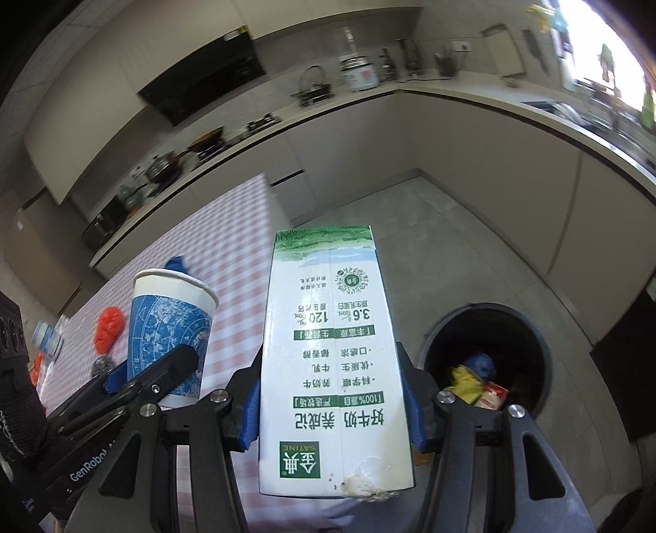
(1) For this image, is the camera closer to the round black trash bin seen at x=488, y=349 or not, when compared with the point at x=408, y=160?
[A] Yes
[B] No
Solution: [A]
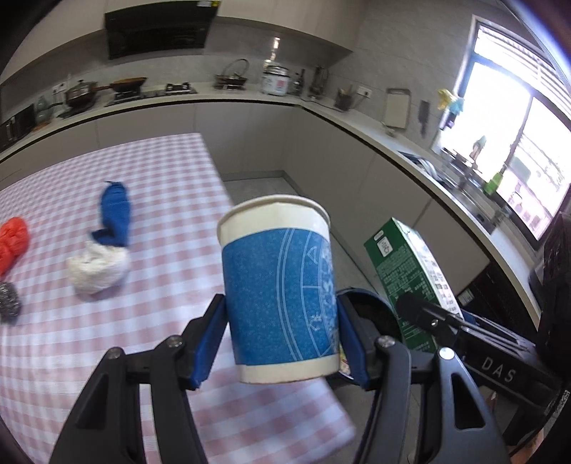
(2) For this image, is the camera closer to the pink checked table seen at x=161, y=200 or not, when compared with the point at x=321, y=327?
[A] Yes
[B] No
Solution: [B]
